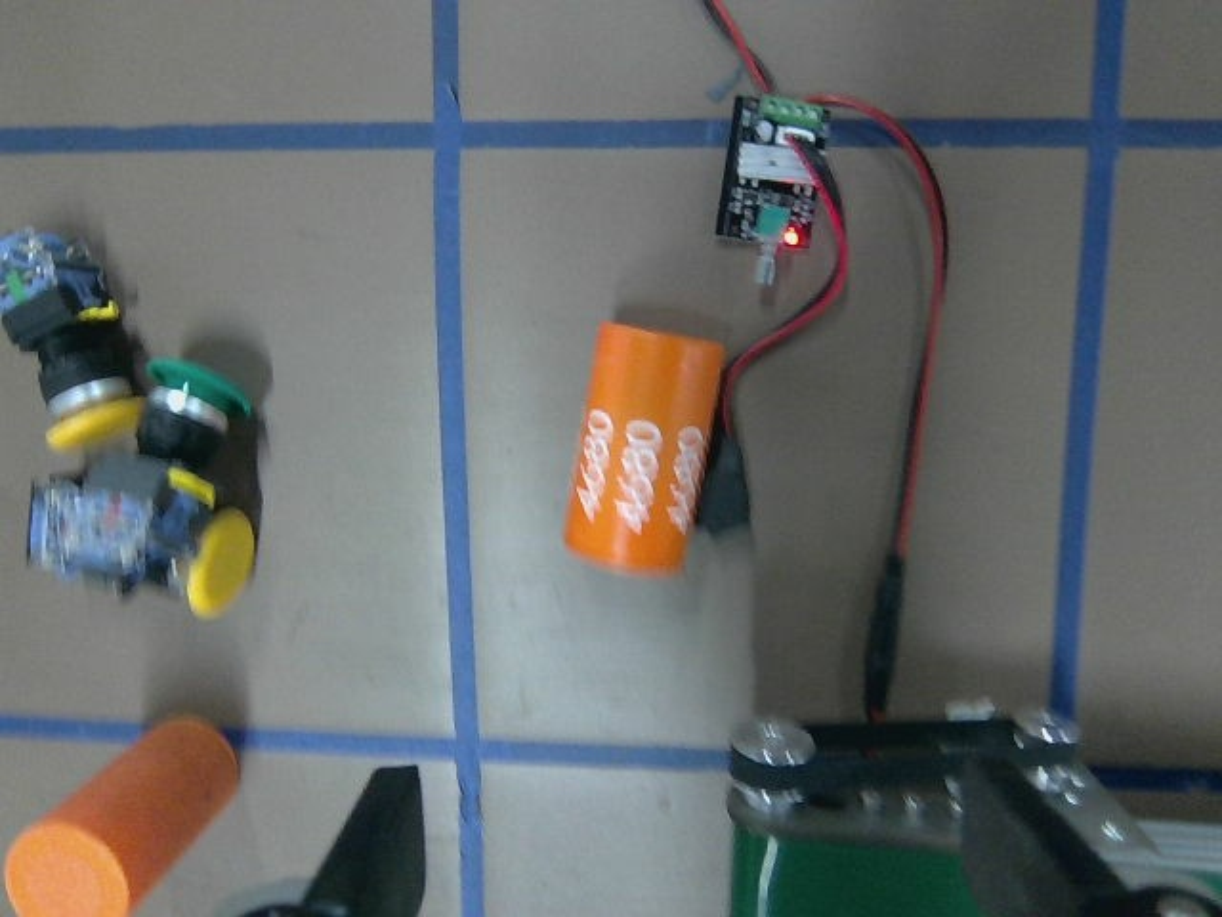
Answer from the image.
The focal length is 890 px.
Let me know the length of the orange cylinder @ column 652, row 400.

3.4 inches

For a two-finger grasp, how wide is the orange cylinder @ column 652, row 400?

1.8 inches

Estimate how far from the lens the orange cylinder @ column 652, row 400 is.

12.1 inches

